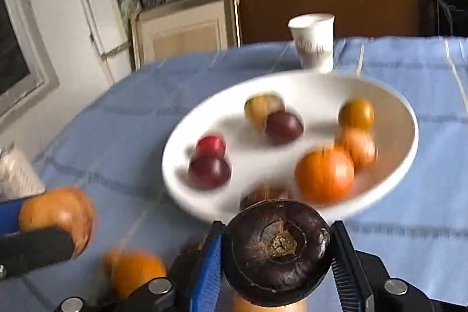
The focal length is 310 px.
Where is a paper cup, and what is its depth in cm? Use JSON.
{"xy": [312, 47], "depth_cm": 45.7}
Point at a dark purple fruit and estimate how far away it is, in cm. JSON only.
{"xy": [277, 252], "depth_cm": 10.5}
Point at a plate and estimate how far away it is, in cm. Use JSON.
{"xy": [405, 131], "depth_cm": 27.2}
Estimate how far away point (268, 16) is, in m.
1.280
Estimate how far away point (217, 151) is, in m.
0.279
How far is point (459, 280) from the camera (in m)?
0.173
